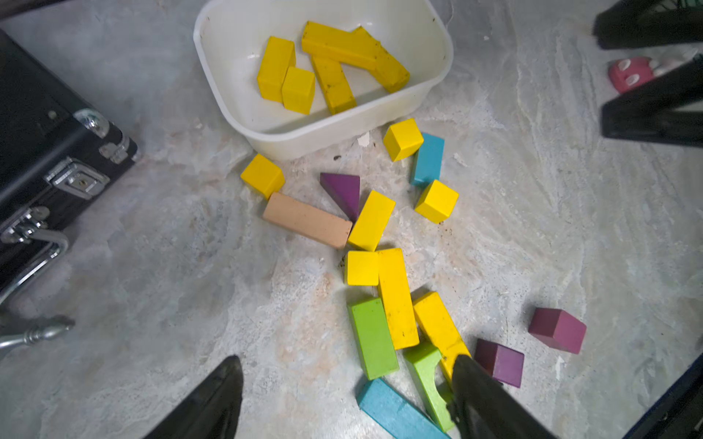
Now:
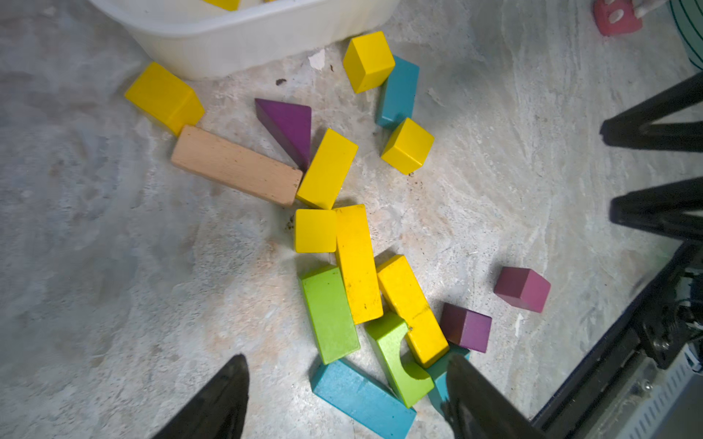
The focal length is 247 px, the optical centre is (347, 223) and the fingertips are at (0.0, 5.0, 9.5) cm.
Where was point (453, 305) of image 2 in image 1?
[486, 341]
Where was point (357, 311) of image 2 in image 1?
[396, 337]
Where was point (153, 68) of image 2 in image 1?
[258, 158]
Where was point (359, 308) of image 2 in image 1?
[398, 335]
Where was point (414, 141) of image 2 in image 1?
[441, 197]
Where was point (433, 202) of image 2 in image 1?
[462, 246]
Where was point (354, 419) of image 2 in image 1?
[395, 437]
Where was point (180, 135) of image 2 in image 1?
[269, 199]
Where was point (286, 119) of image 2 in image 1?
[341, 186]
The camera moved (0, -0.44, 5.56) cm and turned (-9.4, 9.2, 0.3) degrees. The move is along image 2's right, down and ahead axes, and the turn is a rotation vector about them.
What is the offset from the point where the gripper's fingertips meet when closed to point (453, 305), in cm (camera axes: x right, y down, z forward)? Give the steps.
In image 1: (486, 341)
Lens distortion: small
Without the rotation = (486, 341) rotated by (9.4, -9.2, -0.3) degrees = (432, 288)
Parallax in x = 432 - 453 = -21 px
Pixels from centre = 432 - 347 = 85 px
Depth = (focal length × move right - pixels from centre × move ahead) / parallax = (247 × 0 - 85 × 5.56) / (-21) = (0 - 472.6) / (-21) = -472.6 / (-21) = 22.5 cm
Right of the camera ≈ 9.7 cm
Down from the camera ≈ 7.0 cm
Offset = (right, down, depth) - fingertips = (9.7, 7.0, 22.5) - (0.0, 5.0, 9.5) = (9.7, 2.0, 13.0) cm
Would closing now pinch that exact spot? no
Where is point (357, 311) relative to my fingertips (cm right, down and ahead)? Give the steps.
In image 1: (396, 337)
Lens distortion: small, but non-square pixels can throw off triangulation
Depth by eye ≈ 20.0 cm
Right of the camera ≈ 0.8 cm
Down from the camera ≈ 6.6 cm
Offset = (right, down, depth) - fingertips = (0.8, 6.6, 20.0) - (0.0, 5.0, 9.5) = (0.8, 1.6, 10.5) cm
Would closing now pinch that exact spot? no
